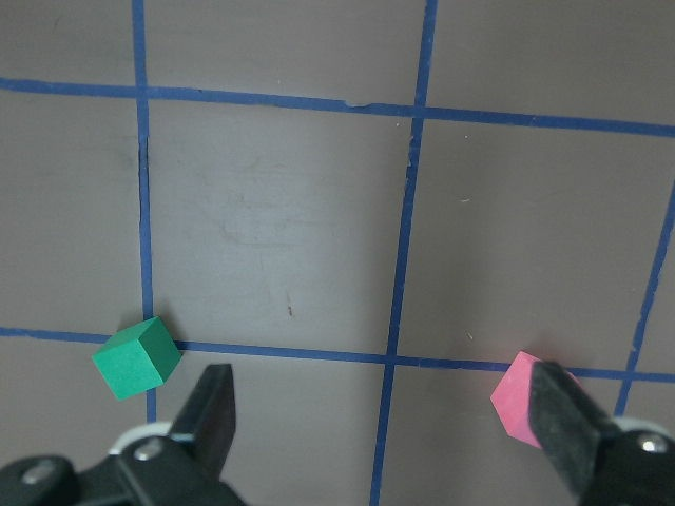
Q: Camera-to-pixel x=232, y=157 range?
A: Roughly 43.5 centimeters.
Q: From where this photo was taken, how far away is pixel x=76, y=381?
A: Roughly 49.7 centimeters.
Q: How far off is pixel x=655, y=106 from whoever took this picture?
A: Roughly 42.1 centimeters.
